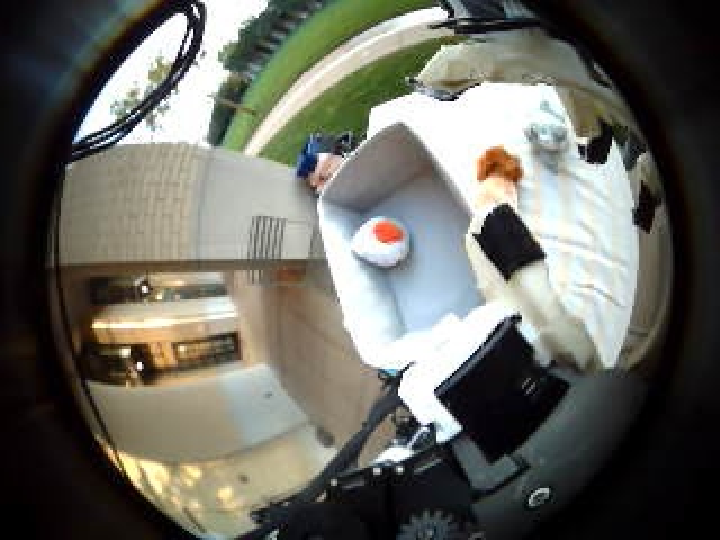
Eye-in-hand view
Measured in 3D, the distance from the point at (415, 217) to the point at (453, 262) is 13 cm.
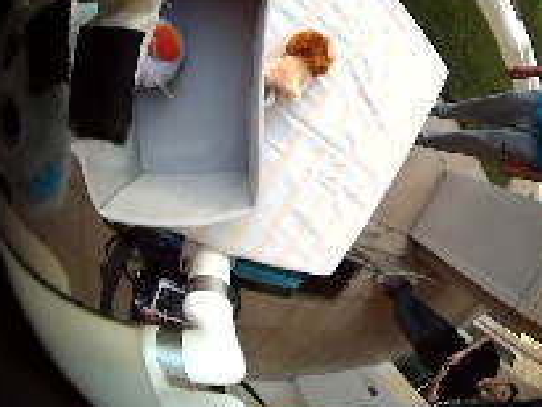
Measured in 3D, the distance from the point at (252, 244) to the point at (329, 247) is 19 cm.
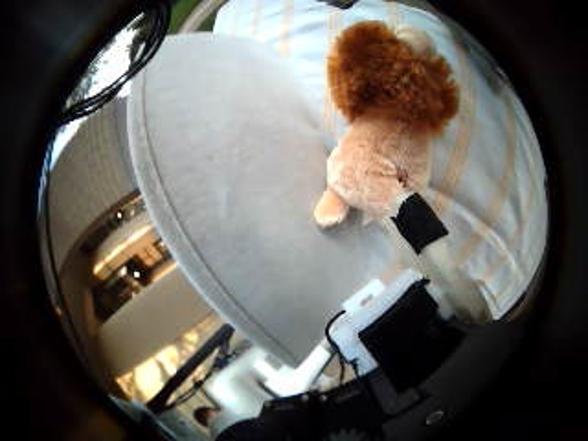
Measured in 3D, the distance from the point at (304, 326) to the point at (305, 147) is 14 cm.
